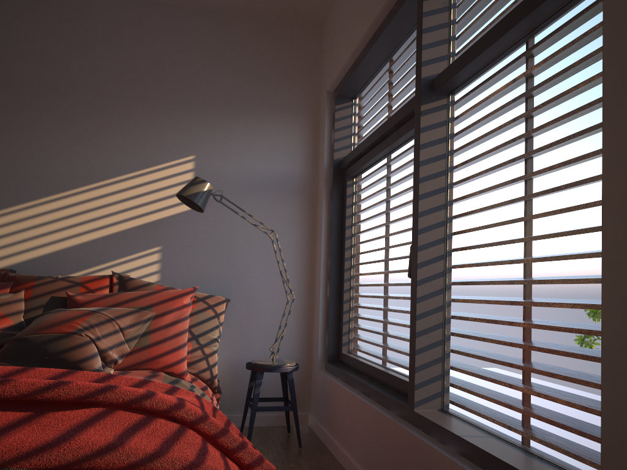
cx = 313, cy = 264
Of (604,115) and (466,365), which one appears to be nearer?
(604,115)

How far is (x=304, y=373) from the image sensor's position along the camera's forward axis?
152 inches

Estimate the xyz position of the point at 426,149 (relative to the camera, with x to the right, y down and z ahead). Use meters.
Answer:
(0.47, -0.48, 2.27)

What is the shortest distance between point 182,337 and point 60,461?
1.55 metres

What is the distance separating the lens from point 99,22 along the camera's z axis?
3.67m

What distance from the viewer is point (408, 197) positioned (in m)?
2.68

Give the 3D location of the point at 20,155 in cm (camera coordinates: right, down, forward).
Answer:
(-191, -71, 353)

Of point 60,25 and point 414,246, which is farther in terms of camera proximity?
point 60,25

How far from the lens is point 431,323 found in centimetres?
224

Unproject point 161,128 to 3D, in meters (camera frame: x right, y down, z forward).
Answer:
(-1.05, -0.93, 3.72)

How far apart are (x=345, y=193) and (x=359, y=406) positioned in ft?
4.96

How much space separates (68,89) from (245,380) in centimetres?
230

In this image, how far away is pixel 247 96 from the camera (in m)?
3.86

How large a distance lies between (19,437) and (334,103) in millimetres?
2922

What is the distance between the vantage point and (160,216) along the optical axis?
3.70 m

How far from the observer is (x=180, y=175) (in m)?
3.74

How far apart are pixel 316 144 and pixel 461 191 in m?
1.98

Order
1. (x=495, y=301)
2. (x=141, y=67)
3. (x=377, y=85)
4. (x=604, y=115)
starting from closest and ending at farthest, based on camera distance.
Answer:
(x=604, y=115) < (x=495, y=301) < (x=377, y=85) < (x=141, y=67)

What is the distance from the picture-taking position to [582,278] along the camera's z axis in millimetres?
1454

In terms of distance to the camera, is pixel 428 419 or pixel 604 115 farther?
pixel 428 419

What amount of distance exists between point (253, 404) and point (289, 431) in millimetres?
488

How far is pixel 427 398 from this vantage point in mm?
2220

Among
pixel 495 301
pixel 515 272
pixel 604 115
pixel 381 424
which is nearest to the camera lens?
pixel 604 115
